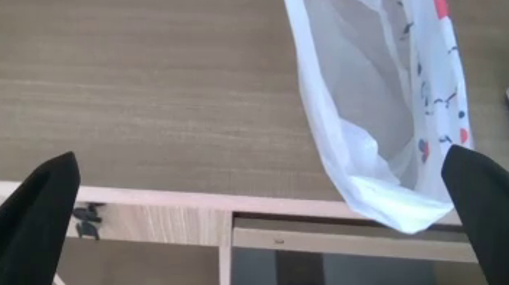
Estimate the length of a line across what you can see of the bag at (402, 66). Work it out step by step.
True size: about 13.1 cm
Edge pixels: (300, 85), (459, 56)
Apparent size = sqrt((459 - 300)^2 + (85 - 56)^2) = 162 px
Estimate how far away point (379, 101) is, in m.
0.503
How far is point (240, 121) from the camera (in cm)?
49.6
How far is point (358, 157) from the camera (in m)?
0.403
